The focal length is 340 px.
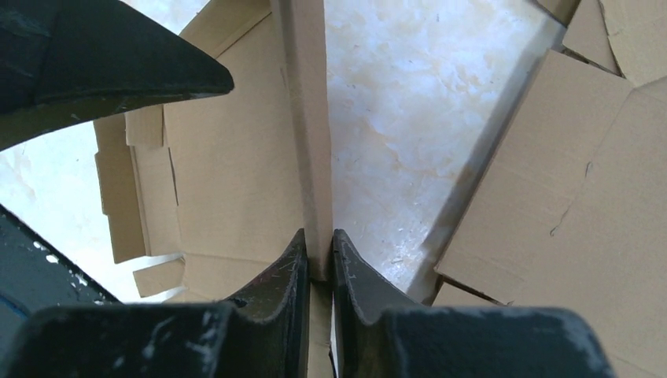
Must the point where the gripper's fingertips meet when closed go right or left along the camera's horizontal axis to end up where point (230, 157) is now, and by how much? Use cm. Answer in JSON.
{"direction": "left", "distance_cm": 5.9}

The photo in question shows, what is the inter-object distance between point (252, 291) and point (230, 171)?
13.7 centimetres

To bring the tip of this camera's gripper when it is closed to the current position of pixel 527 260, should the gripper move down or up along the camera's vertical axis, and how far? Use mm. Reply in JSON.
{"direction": "down", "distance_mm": 29}

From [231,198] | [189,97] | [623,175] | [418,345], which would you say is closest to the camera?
[418,345]

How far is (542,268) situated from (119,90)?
27.6cm

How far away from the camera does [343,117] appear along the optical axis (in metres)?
0.279

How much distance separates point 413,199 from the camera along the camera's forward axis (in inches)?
11.06

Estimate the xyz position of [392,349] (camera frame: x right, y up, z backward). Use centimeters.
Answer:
(0.6, -1.7, -3.6)

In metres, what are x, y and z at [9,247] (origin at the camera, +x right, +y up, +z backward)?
(-0.294, -0.051, -0.304)

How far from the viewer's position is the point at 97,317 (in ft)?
0.106

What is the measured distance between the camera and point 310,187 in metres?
0.117

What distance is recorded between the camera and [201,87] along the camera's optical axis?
0.404ft

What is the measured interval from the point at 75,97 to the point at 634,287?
34.5 centimetres

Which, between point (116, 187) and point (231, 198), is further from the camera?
point (116, 187)

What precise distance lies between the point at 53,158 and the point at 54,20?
0.883 ft

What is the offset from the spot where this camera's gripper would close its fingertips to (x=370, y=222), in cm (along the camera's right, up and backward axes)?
(3.4, -0.6, -13.6)

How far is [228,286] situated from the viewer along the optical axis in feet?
0.738

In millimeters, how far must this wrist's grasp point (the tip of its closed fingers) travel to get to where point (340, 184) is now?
138

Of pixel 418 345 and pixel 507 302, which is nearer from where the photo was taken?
pixel 418 345

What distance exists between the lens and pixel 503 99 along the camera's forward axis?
0.887 ft

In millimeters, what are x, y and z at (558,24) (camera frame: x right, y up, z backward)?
(176, 130, -263)

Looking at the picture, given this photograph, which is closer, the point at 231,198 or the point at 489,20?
the point at 231,198

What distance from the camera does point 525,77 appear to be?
0.268 meters

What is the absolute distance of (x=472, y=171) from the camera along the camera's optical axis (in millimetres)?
276

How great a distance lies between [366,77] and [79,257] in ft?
0.980

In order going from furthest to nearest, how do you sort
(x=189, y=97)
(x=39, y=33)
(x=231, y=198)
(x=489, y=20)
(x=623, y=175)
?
1. (x=489, y=20)
2. (x=623, y=175)
3. (x=231, y=198)
4. (x=189, y=97)
5. (x=39, y=33)

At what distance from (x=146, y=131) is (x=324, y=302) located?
0.223m
